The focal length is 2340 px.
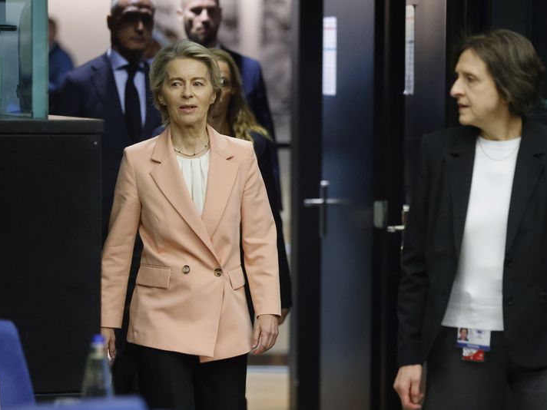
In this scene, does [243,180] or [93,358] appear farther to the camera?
[243,180]

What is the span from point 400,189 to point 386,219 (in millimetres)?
143

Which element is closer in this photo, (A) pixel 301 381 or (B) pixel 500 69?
(B) pixel 500 69

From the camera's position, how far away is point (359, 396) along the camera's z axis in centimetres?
1050

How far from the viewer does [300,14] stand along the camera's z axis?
37.2 ft

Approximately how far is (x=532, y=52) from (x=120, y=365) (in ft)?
9.65

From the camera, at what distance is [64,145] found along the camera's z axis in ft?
20.1

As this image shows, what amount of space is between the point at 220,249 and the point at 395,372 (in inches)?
133

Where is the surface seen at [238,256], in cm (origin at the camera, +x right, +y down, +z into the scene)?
(-10, 15, 689)

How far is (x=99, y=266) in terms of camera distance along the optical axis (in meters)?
6.21

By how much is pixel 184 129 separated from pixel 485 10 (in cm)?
177

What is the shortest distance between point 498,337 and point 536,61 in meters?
0.80

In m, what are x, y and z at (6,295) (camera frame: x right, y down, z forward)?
(-0.71, 0.24, 6.16)

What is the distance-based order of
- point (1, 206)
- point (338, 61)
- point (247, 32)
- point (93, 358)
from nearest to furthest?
point (93, 358), point (1, 206), point (338, 61), point (247, 32)

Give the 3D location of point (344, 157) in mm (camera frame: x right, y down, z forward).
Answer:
(339, -229, 11127)

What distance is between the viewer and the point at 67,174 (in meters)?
6.13

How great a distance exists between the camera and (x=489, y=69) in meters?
6.44

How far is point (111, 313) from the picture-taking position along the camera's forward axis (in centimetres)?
675

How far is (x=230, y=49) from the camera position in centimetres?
1313

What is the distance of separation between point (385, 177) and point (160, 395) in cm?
350

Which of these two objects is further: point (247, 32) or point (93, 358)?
point (247, 32)

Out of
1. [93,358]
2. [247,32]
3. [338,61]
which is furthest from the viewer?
[247,32]

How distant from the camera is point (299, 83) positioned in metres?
11.4
